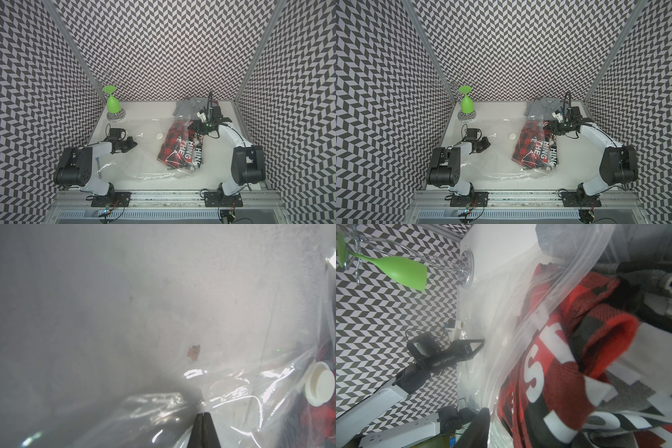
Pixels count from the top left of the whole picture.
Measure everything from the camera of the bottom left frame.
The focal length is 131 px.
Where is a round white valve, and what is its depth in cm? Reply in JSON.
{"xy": [319, 383], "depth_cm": 16.4}
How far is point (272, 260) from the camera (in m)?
0.114
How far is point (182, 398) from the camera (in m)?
0.090
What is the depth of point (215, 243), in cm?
8.2
